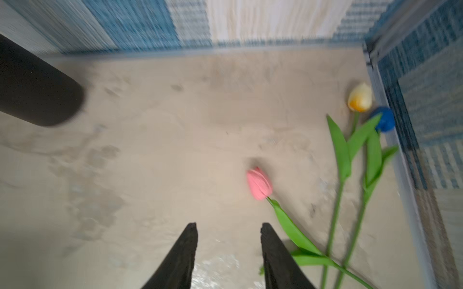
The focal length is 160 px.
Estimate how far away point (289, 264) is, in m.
0.07
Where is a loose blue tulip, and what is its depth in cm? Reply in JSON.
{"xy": [383, 122], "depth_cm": 25.8}
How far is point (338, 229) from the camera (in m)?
0.25
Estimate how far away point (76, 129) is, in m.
0.31
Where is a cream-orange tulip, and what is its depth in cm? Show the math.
Location: (360, 97)
Edges: (359, 83), (359, 112)
Apparent size = 112 - 83 = 29 px
Actual size ≈ 4.7 cm
Depth = focal length × actual size / apparent size = 160 × 4.7 / 29 = 25.9 cm
